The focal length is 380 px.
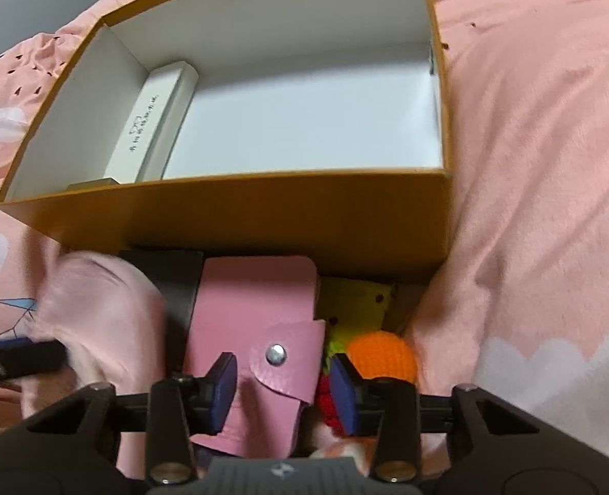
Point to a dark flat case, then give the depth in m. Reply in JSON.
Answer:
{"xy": [173, 274], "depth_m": 0.222}

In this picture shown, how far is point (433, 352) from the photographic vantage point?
0.17 meters

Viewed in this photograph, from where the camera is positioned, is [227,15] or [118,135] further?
[118,135]

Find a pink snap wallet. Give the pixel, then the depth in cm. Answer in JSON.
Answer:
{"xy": [254, 299], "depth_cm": 18.8}

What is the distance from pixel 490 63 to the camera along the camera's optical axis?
0.21 meters

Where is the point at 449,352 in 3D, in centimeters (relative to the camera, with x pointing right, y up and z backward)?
(6.7, -4.7, -16.1)

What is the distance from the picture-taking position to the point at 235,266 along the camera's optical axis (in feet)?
0.68

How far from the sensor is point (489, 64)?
21.0cm

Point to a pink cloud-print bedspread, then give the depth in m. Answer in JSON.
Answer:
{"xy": [571, 232], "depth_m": 0.119}

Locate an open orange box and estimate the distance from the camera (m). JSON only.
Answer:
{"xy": [239, 212], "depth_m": 0.166}

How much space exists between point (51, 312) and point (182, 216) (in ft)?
0.30

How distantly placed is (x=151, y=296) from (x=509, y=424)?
158 mm

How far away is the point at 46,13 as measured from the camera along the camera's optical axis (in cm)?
117.9

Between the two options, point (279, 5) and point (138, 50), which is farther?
point (138, 50)

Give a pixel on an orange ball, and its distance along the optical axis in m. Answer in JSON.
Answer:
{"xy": [383, 356], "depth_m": 0.168}

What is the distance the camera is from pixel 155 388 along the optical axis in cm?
8.8

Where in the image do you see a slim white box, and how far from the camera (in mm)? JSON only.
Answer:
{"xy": [152, 120], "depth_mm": 315}

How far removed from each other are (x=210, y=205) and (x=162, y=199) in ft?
0.08

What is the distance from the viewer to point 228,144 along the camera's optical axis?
308 millimetres

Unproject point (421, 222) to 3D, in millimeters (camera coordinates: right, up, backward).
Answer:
(46, 10, -146)

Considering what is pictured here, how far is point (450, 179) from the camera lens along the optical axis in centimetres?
11.9

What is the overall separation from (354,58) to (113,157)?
23.5 cm

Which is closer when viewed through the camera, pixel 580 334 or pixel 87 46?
pixel 580 334
